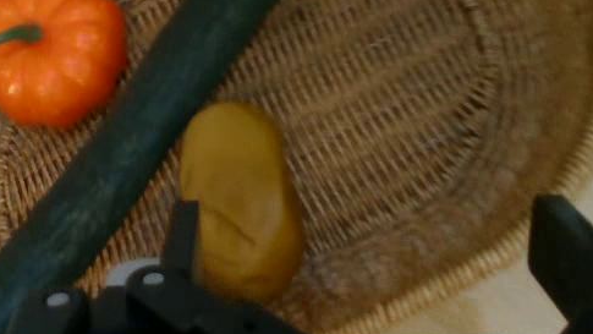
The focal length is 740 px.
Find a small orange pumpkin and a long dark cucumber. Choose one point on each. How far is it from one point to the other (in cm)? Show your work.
Small orange pumpkin: pixel (48, 47), depth ≈ 37.2 cm
Long dark cucumber: pixel (162, 93), depth ≈ 34.8 cm
Offset in the image plane ≈ 6.3 cm
Depth offset = 37.2 - 34.8 = 2.4 cm
Distance = sqrt(offset in the image plane^2 + depth offset^2) = sqrt(6.3^2 + 2.4^2) = 6.7 cm
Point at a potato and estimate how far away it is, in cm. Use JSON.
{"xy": [242, 197], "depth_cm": 31.4}
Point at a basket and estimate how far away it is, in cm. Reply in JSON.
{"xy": [419, 45], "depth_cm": 37.6}
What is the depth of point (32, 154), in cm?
40.9
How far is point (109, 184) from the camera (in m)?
0.324
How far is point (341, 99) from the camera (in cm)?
37.5
